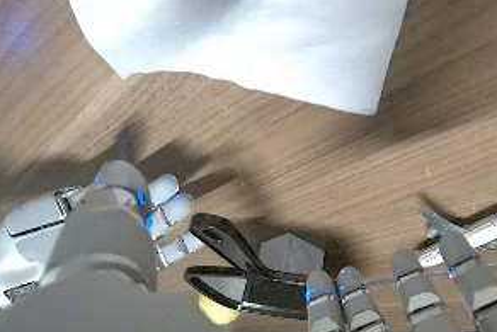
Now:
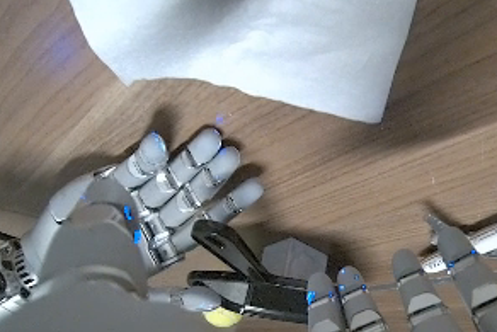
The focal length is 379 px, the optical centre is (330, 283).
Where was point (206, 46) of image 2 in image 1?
[203, 39]
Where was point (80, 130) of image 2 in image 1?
[77, 125]
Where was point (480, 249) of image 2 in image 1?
[476, 243]
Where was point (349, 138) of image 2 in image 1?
[345, 131]
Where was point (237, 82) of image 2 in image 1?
[233, 75]
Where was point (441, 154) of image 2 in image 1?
[436, 146]
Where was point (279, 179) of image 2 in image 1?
[275, 174]
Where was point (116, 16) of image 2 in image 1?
[112, 8]
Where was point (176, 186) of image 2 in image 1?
moved
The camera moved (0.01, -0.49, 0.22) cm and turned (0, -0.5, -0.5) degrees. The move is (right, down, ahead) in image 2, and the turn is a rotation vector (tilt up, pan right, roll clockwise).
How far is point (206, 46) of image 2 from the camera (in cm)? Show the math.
Same point in image 1: (203, 39)
Lens distortion: small, but non-square pixels can throw off triangulation
Depth ≈ 19.3 cm
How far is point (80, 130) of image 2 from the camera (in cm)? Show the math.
Same point in image 1: (77, 125)
Lens distortion: small, but non-square pixels can throw off triangulation
Depth ≈ 28.6 cm
